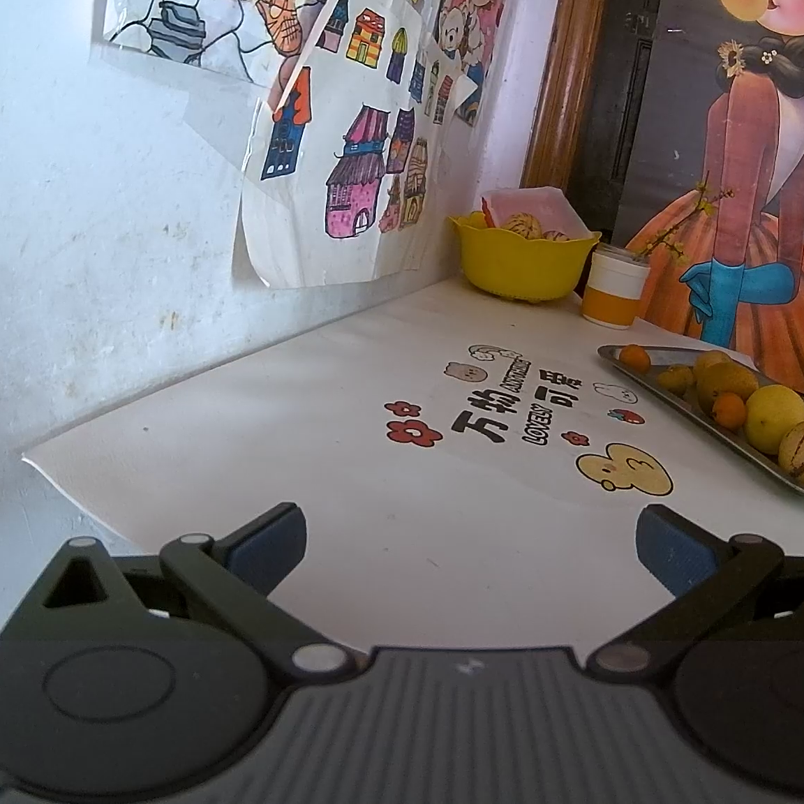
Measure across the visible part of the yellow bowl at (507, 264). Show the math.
Physical size ≈ 16.9 cm
Edge pixels: (460, 254), (582, 269)
Size in pixels = √((582 − 460)² + (269 − 254)²) = 123 px
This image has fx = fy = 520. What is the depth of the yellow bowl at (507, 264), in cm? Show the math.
Distance = focal length × physical size ÷ size in pixels = 520 × 16.9 ÷ 123 = 71.4 cm
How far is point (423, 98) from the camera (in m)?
0.468
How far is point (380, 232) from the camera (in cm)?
45.5
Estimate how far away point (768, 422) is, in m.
0.335
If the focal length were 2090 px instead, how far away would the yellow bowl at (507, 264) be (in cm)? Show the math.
Distance = focal length × physical size ÷ size in pixels = 2090 × 16.9 ÷ 123 = 287.2 cm
